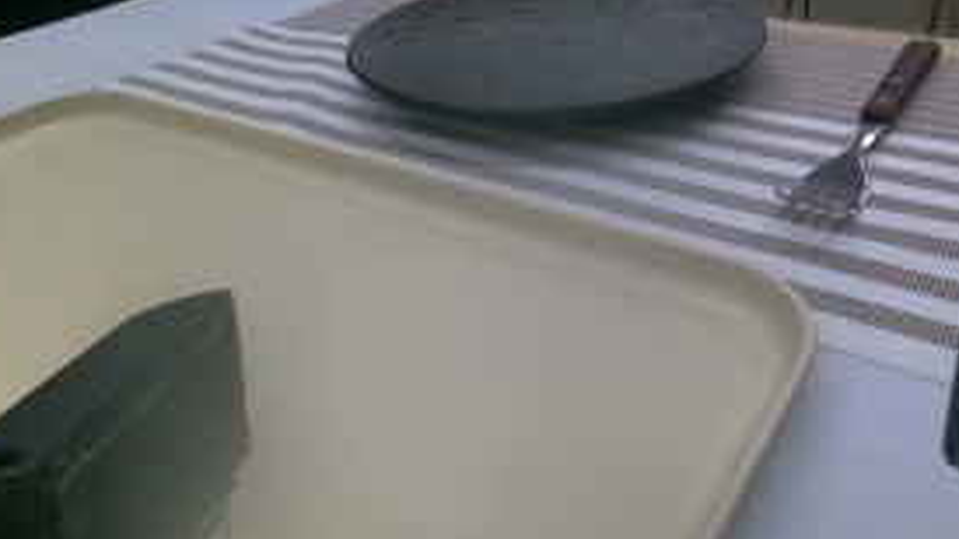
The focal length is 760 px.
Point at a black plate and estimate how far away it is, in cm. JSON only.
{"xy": [523, 47], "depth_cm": 40.9}
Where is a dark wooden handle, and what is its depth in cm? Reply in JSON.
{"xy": [887, 103], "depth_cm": 31.8}
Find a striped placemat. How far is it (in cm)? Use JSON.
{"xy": [677, 166], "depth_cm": 29.8}
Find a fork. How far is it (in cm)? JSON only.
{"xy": [831, 190], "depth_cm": 27.4}
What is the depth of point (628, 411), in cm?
18.7
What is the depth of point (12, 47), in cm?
50.2
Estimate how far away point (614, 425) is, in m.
0.184
